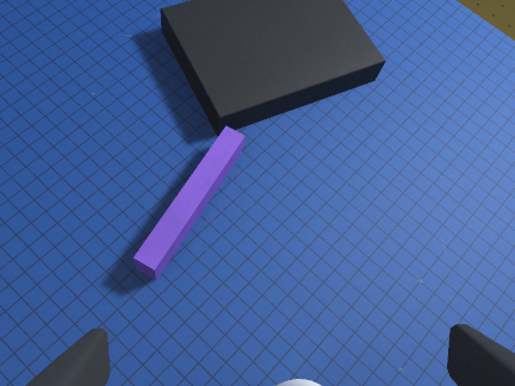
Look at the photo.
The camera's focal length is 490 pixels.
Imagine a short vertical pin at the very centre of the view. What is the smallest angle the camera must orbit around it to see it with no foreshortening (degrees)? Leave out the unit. 62
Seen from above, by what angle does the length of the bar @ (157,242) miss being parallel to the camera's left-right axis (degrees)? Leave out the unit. 62
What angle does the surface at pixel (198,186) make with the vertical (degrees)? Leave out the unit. 90
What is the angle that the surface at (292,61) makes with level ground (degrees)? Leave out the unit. 0
